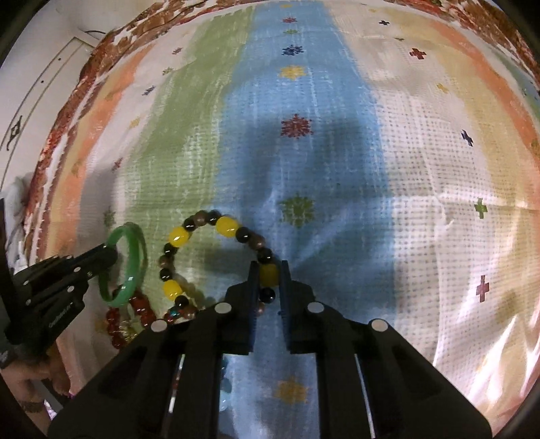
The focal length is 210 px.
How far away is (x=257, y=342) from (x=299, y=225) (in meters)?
0.077

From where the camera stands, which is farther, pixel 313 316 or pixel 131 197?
pixel 131 197

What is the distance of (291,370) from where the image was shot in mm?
100

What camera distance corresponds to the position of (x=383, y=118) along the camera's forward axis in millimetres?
121

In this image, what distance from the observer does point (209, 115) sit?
0.159 m

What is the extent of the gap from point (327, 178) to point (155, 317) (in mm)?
162

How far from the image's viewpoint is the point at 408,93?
0.121m

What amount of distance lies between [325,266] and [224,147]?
4.30 inches

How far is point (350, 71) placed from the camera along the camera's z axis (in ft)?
0.458

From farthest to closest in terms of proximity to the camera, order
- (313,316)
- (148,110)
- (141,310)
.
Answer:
(148,110) > (141,310) > (313,316)

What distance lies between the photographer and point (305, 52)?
0.160m

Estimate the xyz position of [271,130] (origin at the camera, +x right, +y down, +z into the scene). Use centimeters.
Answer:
(0.1, -6.4, 14.0)

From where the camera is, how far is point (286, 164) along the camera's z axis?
0.429 ft

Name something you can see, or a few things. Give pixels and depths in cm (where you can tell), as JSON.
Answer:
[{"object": "striped cloth", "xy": [338, 135], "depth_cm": 12.7}, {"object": "yellow-and-dark bead bracelet", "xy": [216, 236]}]

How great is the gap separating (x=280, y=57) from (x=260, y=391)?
284mm

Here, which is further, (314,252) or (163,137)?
(163,137)

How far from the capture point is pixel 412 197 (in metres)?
0.106

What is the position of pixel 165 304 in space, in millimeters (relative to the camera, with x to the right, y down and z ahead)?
(-77, 63, 130)
